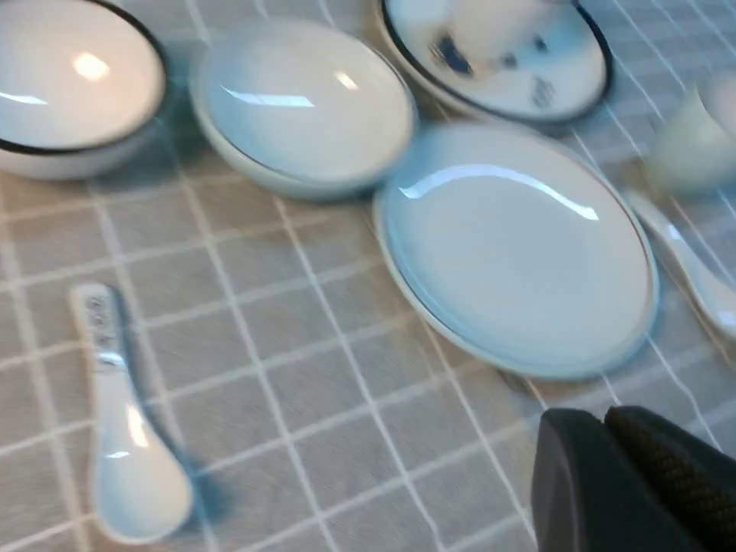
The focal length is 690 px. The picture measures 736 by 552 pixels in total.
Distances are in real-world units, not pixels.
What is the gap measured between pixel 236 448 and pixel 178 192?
148mm

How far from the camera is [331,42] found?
1.443ft

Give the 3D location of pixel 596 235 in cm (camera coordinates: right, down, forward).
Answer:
(14.6, -2.6, 45.5)

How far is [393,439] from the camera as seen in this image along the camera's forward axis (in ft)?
1.14

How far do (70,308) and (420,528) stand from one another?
196 mm

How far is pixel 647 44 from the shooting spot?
0.62 metres

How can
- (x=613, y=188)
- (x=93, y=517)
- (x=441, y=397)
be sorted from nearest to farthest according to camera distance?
(x=93, y=517)
(x=441, y=397)
(x=613, y=188)

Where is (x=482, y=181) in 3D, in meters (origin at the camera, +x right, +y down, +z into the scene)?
(0.073, -0.060, 0.448)

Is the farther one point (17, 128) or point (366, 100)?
point (366, 100)

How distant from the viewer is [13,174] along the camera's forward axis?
352 millimetres

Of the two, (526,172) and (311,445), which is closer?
(311,445)

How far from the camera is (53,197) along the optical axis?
35.3 cm

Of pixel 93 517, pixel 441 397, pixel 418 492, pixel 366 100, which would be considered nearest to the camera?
pixel 93 517

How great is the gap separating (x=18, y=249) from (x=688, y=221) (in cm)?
43.7

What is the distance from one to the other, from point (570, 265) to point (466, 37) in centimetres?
17.9

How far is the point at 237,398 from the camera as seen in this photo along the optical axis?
1.084 ft

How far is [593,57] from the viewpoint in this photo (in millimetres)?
546

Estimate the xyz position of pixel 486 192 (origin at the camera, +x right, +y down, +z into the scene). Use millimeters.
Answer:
(75, -53, 445)

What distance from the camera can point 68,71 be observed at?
0.37m

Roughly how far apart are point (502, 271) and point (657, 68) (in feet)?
0.99

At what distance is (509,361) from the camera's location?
0.37m

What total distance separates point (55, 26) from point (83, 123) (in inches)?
2.13

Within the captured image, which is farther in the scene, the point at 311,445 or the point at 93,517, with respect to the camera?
the point at 311,445
